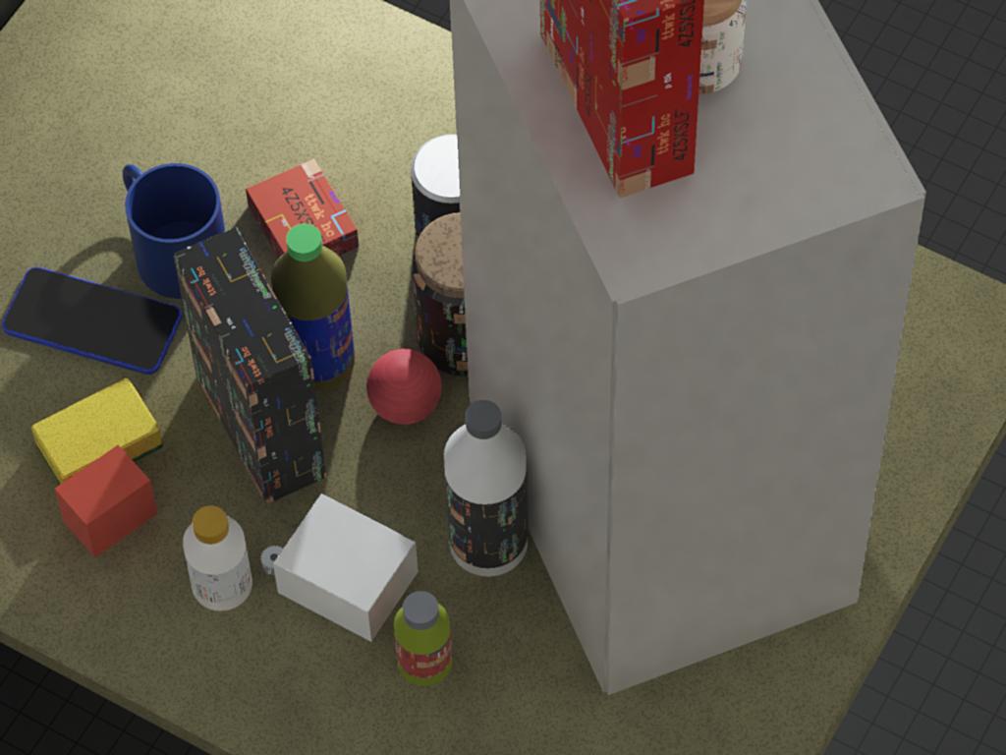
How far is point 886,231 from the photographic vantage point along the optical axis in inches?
91.99

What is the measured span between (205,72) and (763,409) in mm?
880

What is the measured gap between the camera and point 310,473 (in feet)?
9.536

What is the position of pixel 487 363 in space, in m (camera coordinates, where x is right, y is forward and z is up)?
(-0.013, 2.815, 0.012)

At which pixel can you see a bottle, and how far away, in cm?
(422,639), 275.5 cm

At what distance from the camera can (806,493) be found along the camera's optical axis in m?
2.637

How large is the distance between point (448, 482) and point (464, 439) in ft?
0.188

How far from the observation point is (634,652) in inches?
108.73

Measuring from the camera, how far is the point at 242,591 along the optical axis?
9.347 feet

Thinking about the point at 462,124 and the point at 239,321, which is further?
the point at 239,321

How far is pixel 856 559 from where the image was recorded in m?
2.781

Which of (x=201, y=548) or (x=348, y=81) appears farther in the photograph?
(x=348, y=81)

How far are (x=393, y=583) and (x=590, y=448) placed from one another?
0.367 metres

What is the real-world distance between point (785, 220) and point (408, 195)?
2.704 feet

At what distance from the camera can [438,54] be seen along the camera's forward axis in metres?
3.162

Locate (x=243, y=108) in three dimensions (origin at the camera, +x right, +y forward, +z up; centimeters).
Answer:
(-24.6, 313.3, 25.5)

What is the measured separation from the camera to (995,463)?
3.824m

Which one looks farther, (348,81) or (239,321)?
(348,81)
